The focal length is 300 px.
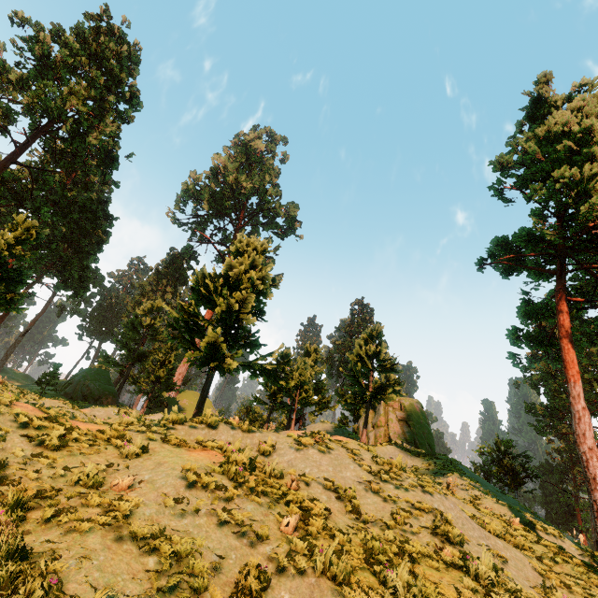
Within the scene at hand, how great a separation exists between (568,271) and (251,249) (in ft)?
50.2

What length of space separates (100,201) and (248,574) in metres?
43.6

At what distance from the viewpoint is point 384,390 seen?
13.3 metres

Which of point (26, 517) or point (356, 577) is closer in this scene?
point (26, 517)

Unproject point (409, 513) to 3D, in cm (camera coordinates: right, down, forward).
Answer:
(298, 578, 805)

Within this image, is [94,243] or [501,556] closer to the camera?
[501,556]

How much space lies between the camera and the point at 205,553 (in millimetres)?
4402

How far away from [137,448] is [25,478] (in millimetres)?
1954

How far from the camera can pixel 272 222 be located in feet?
170

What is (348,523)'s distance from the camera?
7145 mm

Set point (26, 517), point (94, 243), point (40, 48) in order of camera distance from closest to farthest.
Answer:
1. point (26, 517)
2. point (40, 48)
3. point (94, 243)

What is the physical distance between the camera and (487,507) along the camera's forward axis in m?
13.6

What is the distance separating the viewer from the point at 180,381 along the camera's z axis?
41844 mm

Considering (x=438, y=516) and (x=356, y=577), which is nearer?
(x=356, y=577)

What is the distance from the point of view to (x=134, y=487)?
5.32 meters

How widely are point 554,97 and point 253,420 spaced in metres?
34.2

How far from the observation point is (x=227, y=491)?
5812mm

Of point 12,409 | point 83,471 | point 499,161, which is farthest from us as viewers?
point 499,161

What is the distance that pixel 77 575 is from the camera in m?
3.38

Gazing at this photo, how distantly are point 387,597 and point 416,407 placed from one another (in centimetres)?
2026

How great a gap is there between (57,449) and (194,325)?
930 centimetres

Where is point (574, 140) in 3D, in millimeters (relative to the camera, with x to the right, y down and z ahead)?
(12805, -7370, 13914)

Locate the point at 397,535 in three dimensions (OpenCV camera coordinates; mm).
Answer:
(2348, 5641, 7121)
